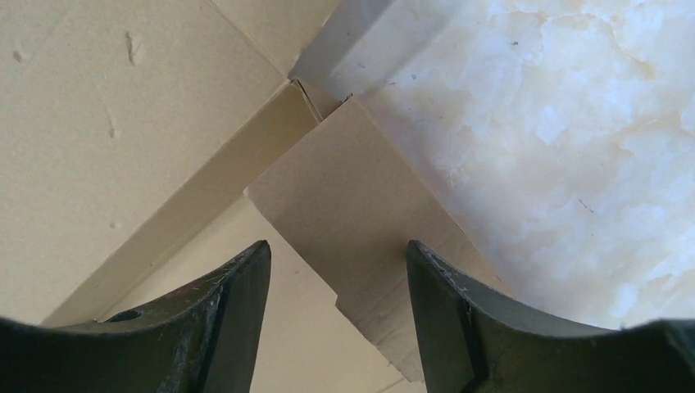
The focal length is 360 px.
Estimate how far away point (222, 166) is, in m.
0.22
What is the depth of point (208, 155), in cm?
22.0
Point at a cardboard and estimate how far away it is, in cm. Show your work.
Position in the image: (341, 196)
Edges: (329, 284), (434, 199)
Apparent span = √((434 - 329)² + (284 - 199)²) = 135 px
Actual span ≈ 5.6 cm
Depth = focal length × actual span / apparent span = 360 × 5.6 / 135 = 14.9 cm
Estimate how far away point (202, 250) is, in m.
0.25
